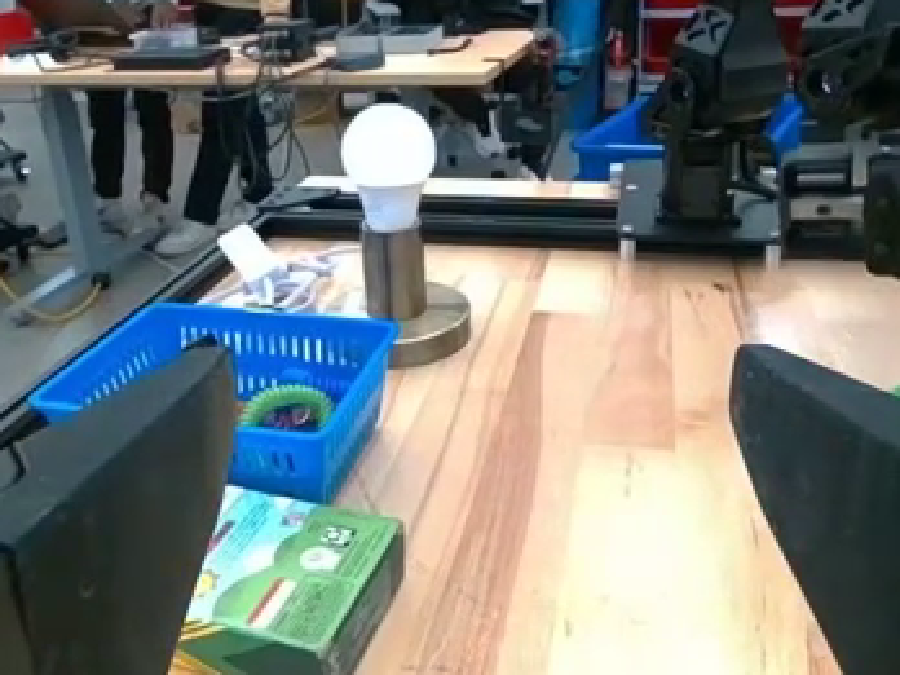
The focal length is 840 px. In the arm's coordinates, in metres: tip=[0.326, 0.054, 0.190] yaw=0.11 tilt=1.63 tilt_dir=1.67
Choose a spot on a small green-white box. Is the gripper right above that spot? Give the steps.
Small green-white box: pixel (301, 567)
Going straight down, the gripper lands: below the picture
Error right in the picture ≈ -0.066 m
Error up in the picture ≈ 0.173 m
Picture right, in the arm's axes = (cos(yaw), sin(yaw)) = (cos(0.11), sin(0.11)) = (0.994, 0.110)
Picture up, in the arm's axes = (-sin(yaw), cos(yaw)) = (-0.110, 0.994)
Move = error right × picture right + error up × picture up = -0.066 × (0.994, 0.110) + 0.173 × (-0.110, 0.994) = (-0.085, 0.165) m
Target = tip + move = (0.326, 0.054) + (-0.085, 0.165) = (0.241, 0.219) m
Distance to move = √((-0.085)² + 0.165²) = 0.186 m
Lined up (within 0.02 m)? 0.186 ≥ 0.02, so no
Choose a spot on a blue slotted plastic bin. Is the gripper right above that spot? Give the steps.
Blue slotted plastic bin: pixel (324, 353)
Going straight down, the gripper lands: below the picture
Error right in the picture ≈ -0.070 m
Error up in the picture ≈ 0.324 m
Picture right, in the arm's axes = (cos(yaw), sin(yaw)) = (cos(0.11), sin(0.11)) = (0.994, 0.110)
Picture up, in the arm's axes = (-sin(yaw), cos(yaw)) = (-0.110, 0.994)
Move = error right × picture right + error up × picture up = -0.070 × (0.994, 0.110) + 0.324 × (-0.110, 0.994) = (-0.105, 0.314) m
Target = tip + move = (0.326, 0.054) + (-0.105, 0.314) = (0.221, 0.368) m
Distance to move = √((-0.105)² + 0.314²) = 0.331 m
Lined up (within 0.02 m)? 0.331 ≥ 0.02, so no
